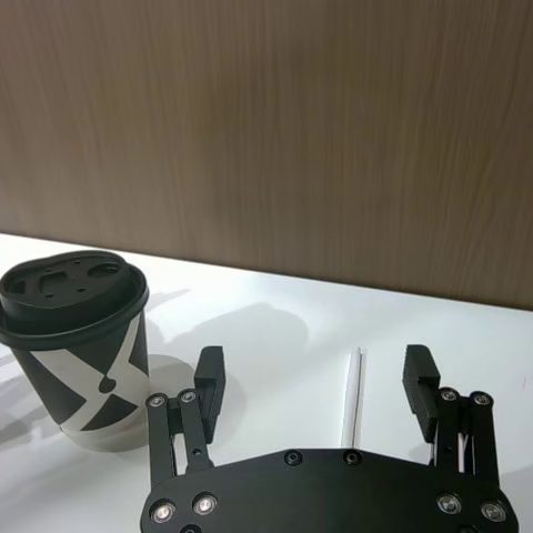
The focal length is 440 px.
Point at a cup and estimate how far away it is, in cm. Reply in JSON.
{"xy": [79, 334], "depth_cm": 23.4}
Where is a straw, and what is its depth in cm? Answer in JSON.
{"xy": [353, 393], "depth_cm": 32.0}
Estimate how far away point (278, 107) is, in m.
0.389
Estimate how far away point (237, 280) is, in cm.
46.7
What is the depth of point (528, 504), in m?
0.244
